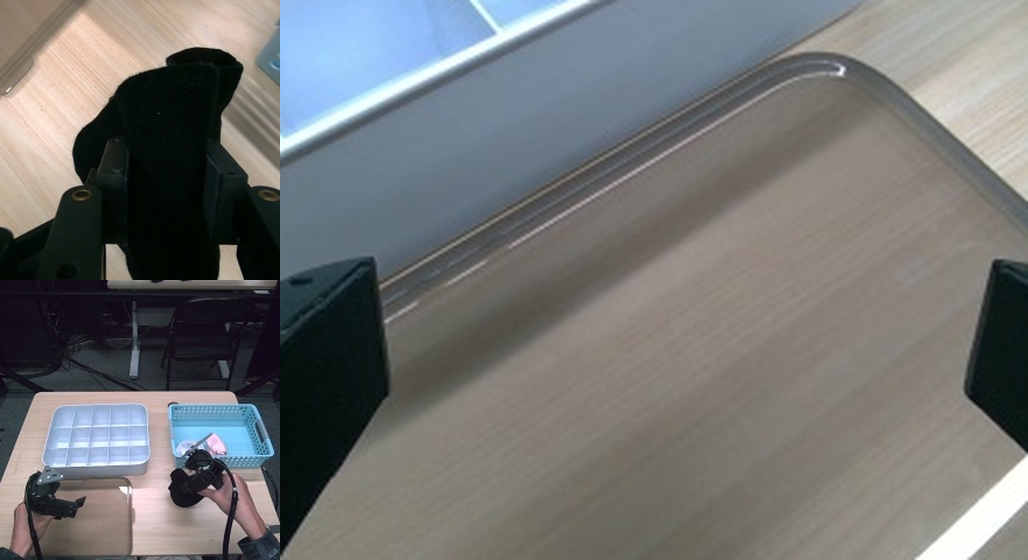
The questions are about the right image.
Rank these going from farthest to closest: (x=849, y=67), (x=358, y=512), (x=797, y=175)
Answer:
1. (x=849, y=67)
2. (x=797, y=175)
3. (x=358, y=512)

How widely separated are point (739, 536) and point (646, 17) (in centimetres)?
14.1

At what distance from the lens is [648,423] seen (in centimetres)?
17.6

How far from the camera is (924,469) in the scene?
176 millimetres

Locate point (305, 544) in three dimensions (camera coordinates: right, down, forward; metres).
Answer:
(-0.093, 0.071, 0.156)

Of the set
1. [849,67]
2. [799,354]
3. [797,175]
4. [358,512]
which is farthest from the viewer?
[849,67]

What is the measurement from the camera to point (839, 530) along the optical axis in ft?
0.548

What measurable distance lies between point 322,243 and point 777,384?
13.2cm

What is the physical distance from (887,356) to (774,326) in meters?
0.036

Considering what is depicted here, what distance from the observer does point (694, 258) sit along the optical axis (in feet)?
0.650

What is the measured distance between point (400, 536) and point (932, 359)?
0.165m

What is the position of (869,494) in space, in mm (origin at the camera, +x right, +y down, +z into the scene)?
(61, 61, 172)

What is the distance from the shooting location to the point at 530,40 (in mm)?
132

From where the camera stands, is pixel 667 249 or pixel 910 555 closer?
pixel 910 555

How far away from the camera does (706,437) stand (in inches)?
6.89

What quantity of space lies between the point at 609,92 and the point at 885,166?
0.107 meters

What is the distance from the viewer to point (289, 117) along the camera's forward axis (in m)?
0.202

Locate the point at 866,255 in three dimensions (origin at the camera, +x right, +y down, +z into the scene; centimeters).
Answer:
(7.1, -0.8, 20.3)

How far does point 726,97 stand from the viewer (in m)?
0.224

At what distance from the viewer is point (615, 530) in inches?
6.42

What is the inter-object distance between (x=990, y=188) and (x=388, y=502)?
0.223 meters

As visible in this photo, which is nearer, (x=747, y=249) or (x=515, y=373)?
(x=515, y=373)

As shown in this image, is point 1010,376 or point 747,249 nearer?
point 1010,376
